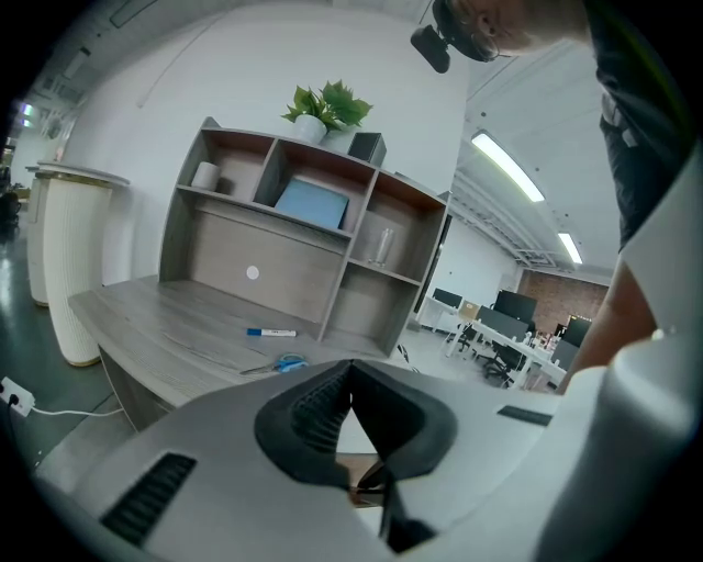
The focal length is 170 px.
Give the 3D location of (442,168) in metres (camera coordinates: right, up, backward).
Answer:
(0.386, 0.470, -0.565)

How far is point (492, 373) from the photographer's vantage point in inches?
79.70

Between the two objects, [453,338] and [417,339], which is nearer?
[417,339]

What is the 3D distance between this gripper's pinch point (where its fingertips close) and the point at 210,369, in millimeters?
319

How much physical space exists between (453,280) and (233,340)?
4182mm

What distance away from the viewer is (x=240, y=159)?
1.550ft

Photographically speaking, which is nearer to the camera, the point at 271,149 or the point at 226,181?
the point at 271,149

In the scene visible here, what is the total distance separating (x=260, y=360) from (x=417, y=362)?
2316mm

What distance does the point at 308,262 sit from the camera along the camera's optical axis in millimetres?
577

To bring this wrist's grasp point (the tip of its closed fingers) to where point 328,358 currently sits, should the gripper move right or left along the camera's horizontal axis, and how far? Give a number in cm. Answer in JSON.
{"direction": "left", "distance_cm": 6.6}

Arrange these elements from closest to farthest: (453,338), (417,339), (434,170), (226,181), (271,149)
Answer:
(271,149)
(226,181)
(434,170)
(417,339)
(453,338)

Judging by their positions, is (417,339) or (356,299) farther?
(417,339)

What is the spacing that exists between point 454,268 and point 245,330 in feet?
13.526

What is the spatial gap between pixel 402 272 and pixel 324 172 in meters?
0.469

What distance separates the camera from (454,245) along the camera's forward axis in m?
3.391

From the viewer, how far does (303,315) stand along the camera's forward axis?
23.97 inches

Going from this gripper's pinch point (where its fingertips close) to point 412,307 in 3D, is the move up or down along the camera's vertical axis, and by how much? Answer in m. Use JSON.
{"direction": "down", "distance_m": 0.037}

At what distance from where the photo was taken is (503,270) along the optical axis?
3.629 m

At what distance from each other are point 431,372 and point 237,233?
246.5cm

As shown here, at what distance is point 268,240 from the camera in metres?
0.546

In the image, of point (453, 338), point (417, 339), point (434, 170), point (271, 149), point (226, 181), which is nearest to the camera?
point (271, 149)

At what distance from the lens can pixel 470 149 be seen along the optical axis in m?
1.480

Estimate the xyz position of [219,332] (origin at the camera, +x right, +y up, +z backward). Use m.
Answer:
(-0.329, -0.131, -0.343)

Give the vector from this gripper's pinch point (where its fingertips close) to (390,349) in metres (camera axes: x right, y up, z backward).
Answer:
(0.134, -0.192, -0.440)

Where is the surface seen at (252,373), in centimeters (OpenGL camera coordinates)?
(-19.5, -18.7, -27.7)

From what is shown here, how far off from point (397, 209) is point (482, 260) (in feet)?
14.198

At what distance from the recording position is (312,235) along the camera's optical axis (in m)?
0.546
